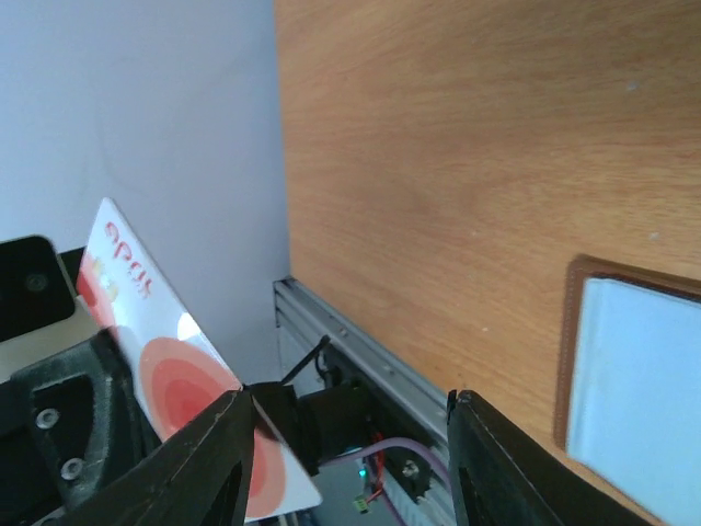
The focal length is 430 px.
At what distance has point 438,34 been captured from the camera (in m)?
0.270

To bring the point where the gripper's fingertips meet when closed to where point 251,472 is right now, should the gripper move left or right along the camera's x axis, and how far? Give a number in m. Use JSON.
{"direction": "left", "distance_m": 0.023}

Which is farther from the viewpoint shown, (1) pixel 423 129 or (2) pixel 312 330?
(2) pixel 312 330

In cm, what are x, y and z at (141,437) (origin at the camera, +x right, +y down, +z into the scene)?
(-6.8, 5.9, 14.2)

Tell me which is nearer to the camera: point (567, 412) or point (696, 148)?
point (696, 148)

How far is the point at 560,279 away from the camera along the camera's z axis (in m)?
0.216

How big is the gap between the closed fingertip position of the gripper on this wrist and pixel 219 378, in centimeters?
3.0

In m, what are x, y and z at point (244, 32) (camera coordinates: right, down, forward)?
(-0.141, -0.313, 0.588)

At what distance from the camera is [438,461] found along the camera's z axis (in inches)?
12.91

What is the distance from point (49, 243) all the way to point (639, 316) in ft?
0.851

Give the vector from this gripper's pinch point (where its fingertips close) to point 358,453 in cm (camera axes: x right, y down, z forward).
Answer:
(1.0, 14.1, 29.4)

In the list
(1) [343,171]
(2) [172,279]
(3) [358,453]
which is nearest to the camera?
(3) [358,453]

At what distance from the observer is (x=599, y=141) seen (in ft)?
0.614

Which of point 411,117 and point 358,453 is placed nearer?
point 411,117

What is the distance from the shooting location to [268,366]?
28.89 inches

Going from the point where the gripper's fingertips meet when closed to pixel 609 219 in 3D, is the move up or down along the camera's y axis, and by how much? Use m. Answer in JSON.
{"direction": "up", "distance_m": 0.052}

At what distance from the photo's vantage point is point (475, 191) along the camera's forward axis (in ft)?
0.857

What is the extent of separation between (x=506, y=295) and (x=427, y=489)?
0.642ft

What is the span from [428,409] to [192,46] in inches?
20.98

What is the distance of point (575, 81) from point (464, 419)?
0.176 meters

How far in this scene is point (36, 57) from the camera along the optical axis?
19.64 inches

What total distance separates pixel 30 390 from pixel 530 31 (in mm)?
267

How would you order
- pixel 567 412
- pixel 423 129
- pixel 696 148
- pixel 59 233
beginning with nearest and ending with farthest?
pixel 696 148, pixel 567 412, pixel 423 129, pixel 59 233

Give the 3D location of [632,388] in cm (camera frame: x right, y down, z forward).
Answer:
(12.0, 5.4, 17.9)

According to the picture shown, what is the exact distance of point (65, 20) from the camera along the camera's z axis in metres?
0.503

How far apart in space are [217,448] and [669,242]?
181 mm

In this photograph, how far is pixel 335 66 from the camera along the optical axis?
404 millimetres
